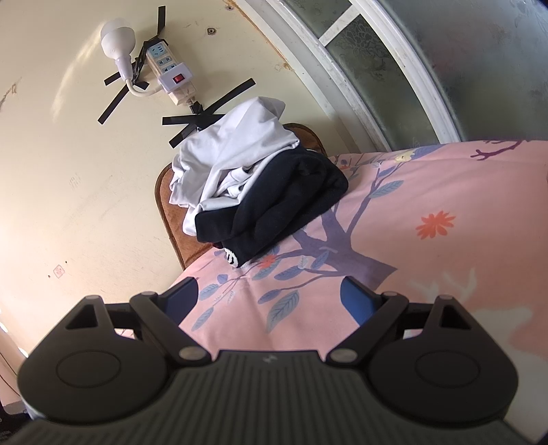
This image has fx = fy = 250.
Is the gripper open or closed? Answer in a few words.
It is open.
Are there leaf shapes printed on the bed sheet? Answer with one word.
Yes
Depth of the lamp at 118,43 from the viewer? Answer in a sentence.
In camera coordinates, the lamp at 118,43 has a depth of 36.7 centimetres.
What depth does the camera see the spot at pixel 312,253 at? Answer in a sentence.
The camera is separated from the spot at pixel 312,253 by 25.8 centimetres.
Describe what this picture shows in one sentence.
A gripper with two black fingers is above a bed with a pink patterned sheet, with a pile of white and black cloth near a wooden headboard.
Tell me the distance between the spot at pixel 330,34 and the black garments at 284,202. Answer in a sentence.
The spot at pixel 330,34 and the black garments at 284,202 are 39.9 centimetres apart.
